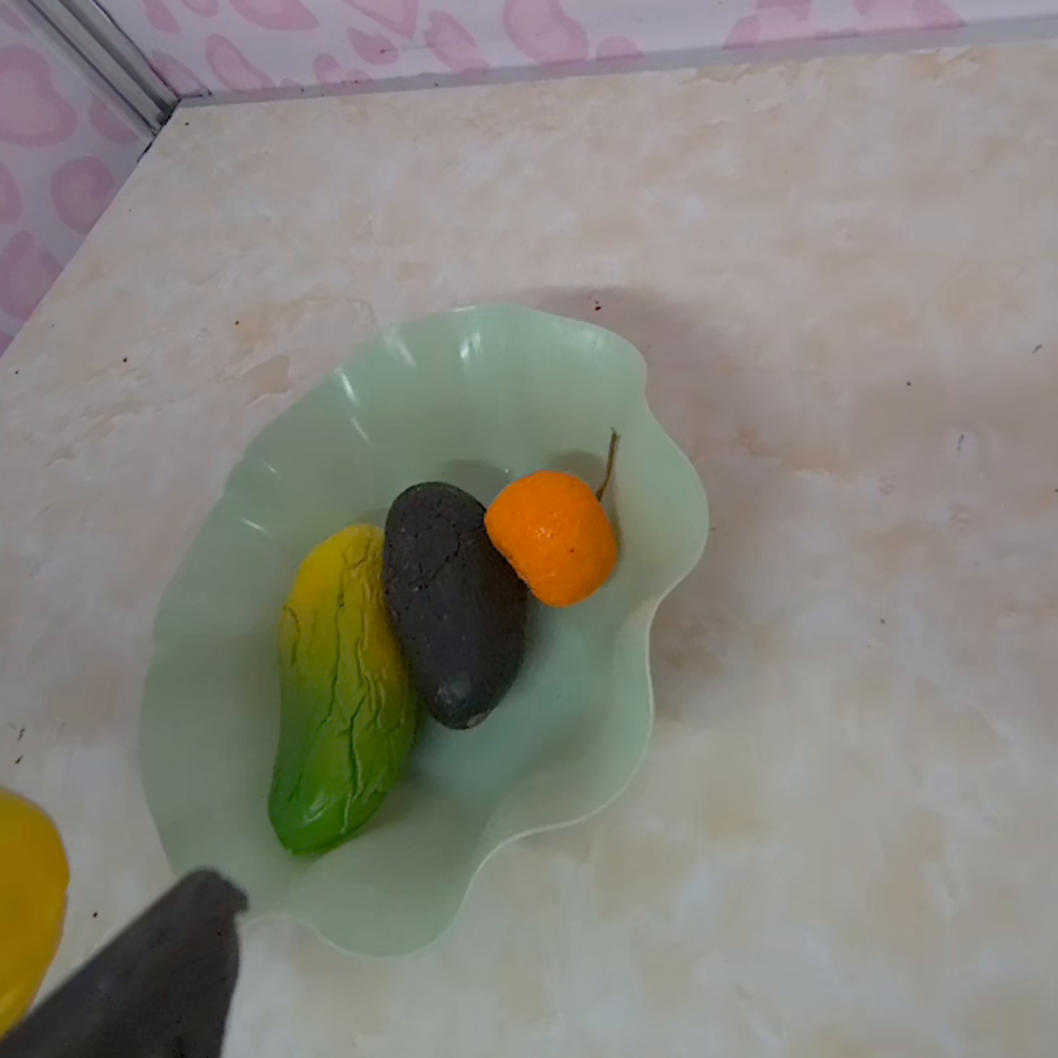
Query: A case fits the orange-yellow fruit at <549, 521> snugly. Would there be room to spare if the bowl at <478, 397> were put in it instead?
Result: No.
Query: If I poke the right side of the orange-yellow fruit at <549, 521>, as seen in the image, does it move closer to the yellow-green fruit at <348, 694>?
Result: Yes.
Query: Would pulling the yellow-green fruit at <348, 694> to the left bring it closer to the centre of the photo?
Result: No.
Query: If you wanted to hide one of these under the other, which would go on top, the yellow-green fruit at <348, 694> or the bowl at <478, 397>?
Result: The bowl.
